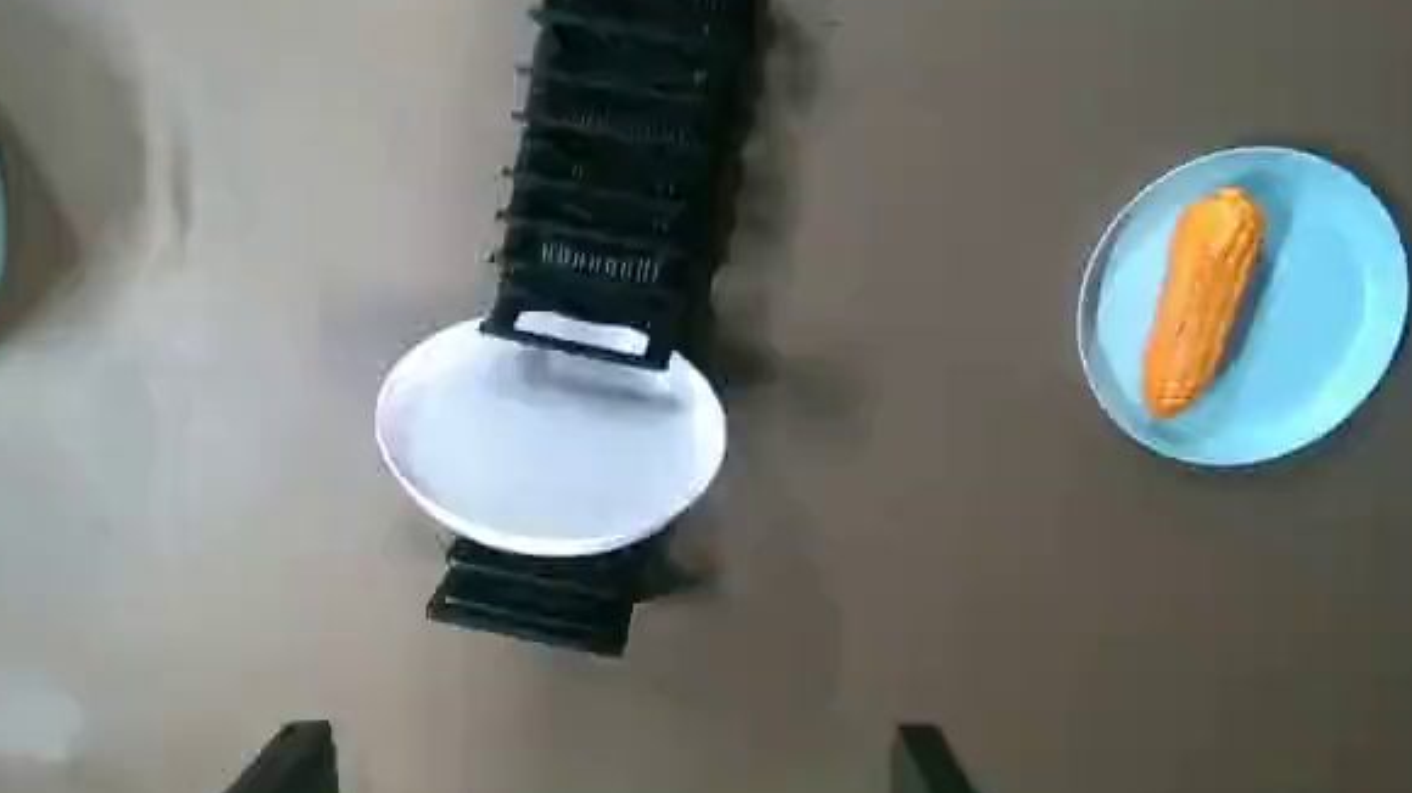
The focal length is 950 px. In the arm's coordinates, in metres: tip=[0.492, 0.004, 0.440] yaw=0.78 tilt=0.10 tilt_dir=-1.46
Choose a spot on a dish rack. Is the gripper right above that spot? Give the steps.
Dish rack: at (617, 217)
Spot straight below the gripper: (706, 352)
Offset right in the image ≈ -0.050 m
Offset up in the image ≈ 0.082 m
Image right, in the arm's axes = (cos(yaw), sin(yaw)) = (cos(0.78), sin(0.78)) = (0.711, 0.703)
Image up, in the arm's axes = (-sin(yaw), cos(yaw)) = (-0.703, 0.711)
Move = offset right * image right + offset up * image up = -0.050 * (0.711, 0.703) + 0.082 * (-0.703, 0.711) = (-0.093, 0.023) m
Goal = tip + move = (0.492, 0.004) + (-0.093, 0.023) = (0.399, 0.027) m
Length of the move = sqrt((-0.093)^2 + 0.023^2) = 0.096 m
Lined up (within 0.02 m)? 0.096 >= 0.02, so no
